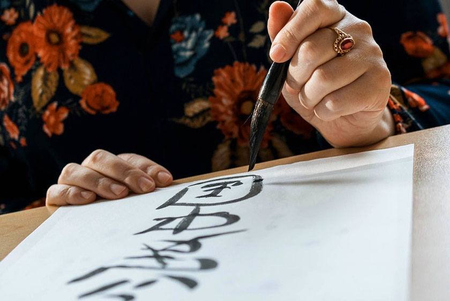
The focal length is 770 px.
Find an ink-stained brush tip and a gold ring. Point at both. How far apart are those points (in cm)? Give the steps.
Ink-stained brush tip: at (258, 129), depth ≈ 54.1 cm
Gold ring: at (343, 42), depth ≈ 54.7 cm
Difference in the image plane ≈ 8.7 cm
Depth difference = 54.7 - 54.1 = 0.6 cm
Total distance = √(difference in the image plane² + depth difference²) = √(8.7² + 0.6²) = 8.7 cm
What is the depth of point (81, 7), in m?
0.807
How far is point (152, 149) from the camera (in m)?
0.816
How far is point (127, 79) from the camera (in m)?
0.805
